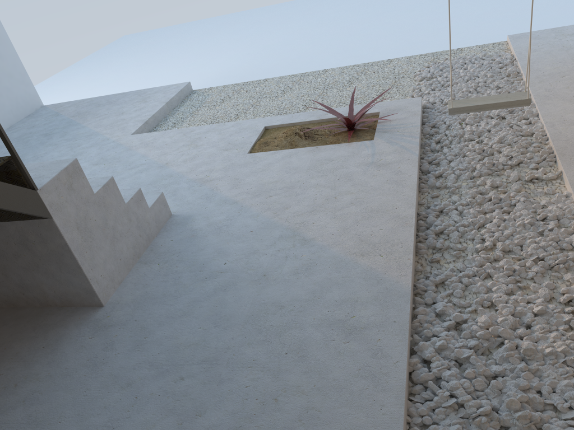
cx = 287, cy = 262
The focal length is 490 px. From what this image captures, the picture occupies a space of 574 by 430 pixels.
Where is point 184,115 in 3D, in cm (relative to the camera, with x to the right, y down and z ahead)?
(-116, -166, 559)

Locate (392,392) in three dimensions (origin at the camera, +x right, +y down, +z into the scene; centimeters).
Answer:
(40, 49, 186)

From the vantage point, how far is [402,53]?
7.83 m

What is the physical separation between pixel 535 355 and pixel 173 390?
1.48m

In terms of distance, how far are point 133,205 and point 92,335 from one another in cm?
86

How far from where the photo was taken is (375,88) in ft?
16.1

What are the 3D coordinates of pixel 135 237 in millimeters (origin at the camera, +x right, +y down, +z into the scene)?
(-924, -150, 3016)

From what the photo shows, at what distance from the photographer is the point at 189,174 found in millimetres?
3913

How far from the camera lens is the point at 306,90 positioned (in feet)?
17.5

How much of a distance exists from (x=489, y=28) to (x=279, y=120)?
5352 millimetres

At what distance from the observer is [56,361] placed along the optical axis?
2.44 meters

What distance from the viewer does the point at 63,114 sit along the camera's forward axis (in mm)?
6354

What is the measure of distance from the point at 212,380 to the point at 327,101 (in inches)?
141

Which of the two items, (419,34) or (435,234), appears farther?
(419,34)

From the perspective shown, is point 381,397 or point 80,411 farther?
point 80,411

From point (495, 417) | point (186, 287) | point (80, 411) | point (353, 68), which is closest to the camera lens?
point (495, 417)

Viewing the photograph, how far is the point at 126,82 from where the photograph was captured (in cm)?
1045

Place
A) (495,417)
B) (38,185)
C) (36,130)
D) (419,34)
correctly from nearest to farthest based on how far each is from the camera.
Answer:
(495,417)
(38,185)
(36,130)
(419,34)

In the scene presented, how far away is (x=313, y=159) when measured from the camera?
3.64 metres

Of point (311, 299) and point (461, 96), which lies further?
point (461, 96)

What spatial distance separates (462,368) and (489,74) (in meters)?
3.38

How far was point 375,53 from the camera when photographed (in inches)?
321

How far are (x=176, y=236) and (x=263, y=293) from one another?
37.1 inches
